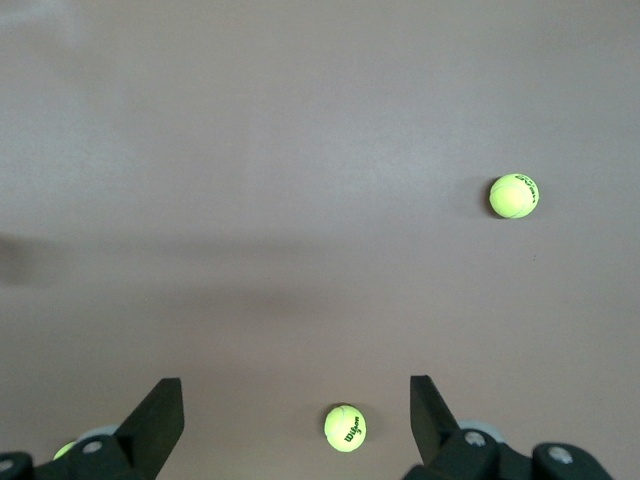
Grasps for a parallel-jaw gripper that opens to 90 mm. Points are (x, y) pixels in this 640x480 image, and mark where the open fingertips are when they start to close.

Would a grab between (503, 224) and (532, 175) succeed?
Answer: Yes

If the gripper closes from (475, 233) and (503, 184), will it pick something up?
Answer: No

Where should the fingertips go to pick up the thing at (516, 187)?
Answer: [[509, 224], [513, 169]]

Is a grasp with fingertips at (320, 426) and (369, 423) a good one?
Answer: Yes

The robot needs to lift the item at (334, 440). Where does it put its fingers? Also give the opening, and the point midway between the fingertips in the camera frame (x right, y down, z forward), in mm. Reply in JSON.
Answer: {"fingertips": [[318, 426], [371, 424]], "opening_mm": 86, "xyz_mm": [37, 302, 631]}

